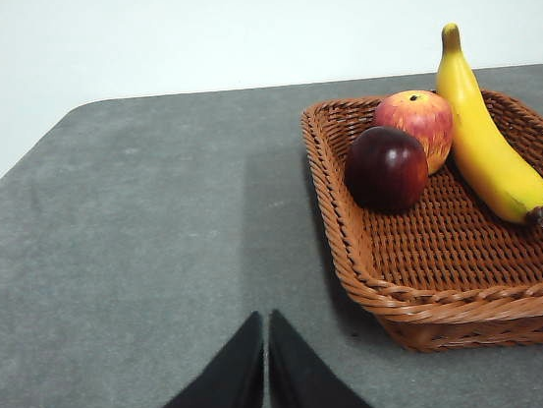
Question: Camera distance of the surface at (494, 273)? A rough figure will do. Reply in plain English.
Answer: The scene depth at the surface at (494, 273) is 291 mm.

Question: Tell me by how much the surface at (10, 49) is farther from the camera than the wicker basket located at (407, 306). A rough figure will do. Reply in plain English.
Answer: From the camera, the surface at (10, 49) is more distant than the wicker basket located at (407, 306) by 450 mm.

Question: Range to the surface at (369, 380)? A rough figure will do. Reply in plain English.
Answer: The distance from the camera to the surface at (369, 380) comes out to 239 mm.

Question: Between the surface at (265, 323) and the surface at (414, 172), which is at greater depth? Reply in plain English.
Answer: Of the pair the surface at (265, 323) and the surface at (414, 172), the one farther out is the surface at (414, 172).

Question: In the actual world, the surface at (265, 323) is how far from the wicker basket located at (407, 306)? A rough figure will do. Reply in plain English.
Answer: A straight line from the surface at (265, 323) to the wicker basket located at (407, 306) would be 105 mm long.

